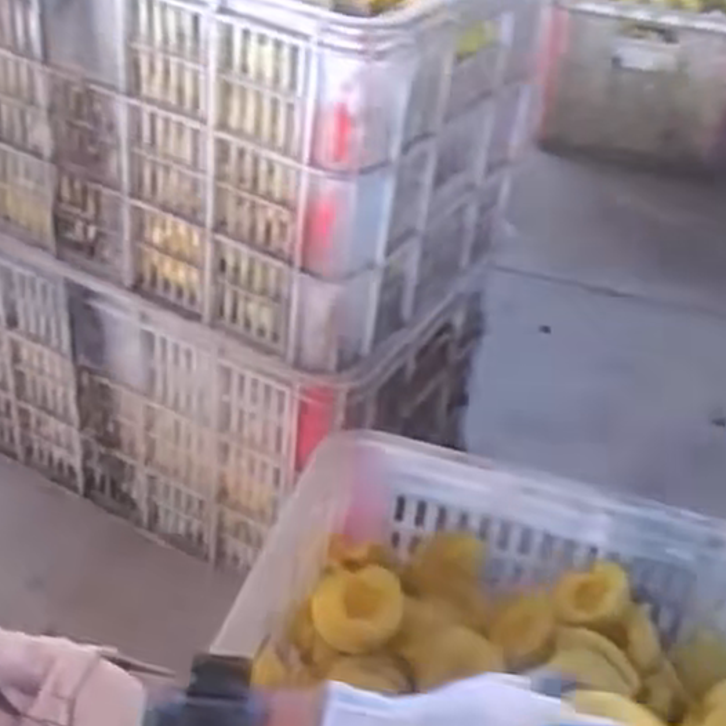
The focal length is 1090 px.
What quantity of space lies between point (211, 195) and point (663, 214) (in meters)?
1.097

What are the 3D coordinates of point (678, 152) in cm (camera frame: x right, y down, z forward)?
(51.5, -34.3, 176.4)

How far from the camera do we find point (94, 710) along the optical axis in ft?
1.234

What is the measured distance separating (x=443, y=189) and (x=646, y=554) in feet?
1.101

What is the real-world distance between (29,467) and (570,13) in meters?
1.132

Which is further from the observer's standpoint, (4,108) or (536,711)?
(4,108)

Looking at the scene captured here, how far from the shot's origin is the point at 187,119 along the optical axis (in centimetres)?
79.7

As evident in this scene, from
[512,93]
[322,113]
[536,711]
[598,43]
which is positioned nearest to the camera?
[536,711]

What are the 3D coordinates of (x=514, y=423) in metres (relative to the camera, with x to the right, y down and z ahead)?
(0.190, 0.075, 1.364)

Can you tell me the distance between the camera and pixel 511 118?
969 mm

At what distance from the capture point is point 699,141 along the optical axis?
1.741m

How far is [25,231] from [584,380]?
2.513 ft

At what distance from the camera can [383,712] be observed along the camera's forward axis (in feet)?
1.293

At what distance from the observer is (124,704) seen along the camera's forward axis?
0.379m

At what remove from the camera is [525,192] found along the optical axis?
5.888ft

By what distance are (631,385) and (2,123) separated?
879 millimetres

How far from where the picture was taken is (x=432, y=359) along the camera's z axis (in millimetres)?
1033

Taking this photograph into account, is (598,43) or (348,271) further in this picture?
(598,43)

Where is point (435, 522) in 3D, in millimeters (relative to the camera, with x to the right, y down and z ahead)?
(57, 125, 853)

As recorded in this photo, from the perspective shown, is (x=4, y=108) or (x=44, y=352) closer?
(x=4, y=108)

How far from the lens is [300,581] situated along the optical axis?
77.7 cm

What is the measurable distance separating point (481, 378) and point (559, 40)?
28.03 inches

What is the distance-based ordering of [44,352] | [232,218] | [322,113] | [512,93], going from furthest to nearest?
[44,352]
[512,93]
[232,218]
[322,113]
